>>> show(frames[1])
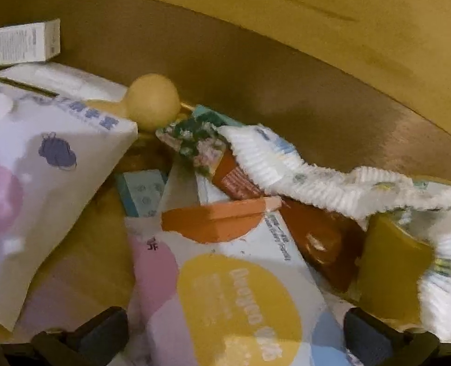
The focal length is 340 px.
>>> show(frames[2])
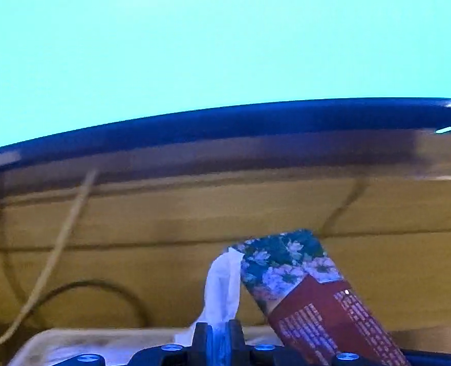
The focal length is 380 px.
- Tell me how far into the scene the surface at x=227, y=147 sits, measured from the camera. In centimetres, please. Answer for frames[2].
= 36.0
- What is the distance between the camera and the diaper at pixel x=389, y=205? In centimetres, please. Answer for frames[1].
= 16.3
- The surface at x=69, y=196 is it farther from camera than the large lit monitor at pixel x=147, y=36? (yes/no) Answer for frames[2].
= Yes.
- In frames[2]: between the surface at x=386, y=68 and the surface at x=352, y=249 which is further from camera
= surface at x=352, y=249
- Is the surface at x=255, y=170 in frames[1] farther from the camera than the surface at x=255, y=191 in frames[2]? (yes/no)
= No.
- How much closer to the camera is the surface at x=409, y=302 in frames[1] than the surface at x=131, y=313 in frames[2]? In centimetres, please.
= 27.6
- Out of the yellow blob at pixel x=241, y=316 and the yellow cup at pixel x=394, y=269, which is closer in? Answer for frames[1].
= yellow blob
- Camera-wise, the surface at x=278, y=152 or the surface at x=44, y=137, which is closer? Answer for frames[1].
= surface at x=44, y=137
